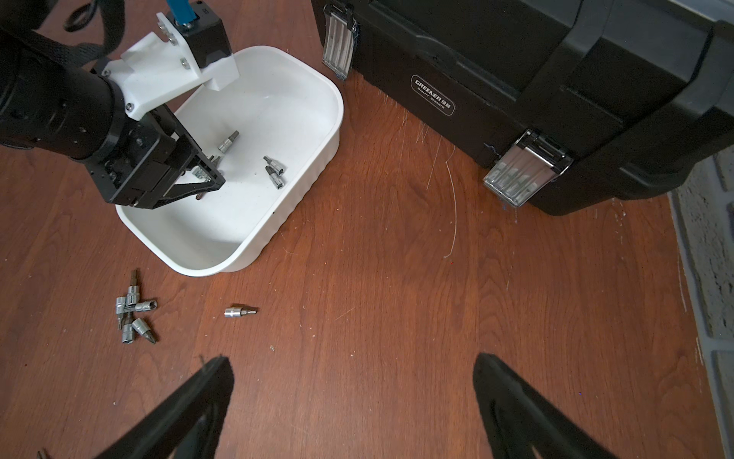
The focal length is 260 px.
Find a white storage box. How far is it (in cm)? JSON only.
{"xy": [281, 104], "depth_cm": 35.8}
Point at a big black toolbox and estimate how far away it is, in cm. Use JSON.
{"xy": [597, 85], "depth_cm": 17.5}
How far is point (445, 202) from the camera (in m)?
0.31
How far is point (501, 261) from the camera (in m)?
0.29
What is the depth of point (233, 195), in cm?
32.4
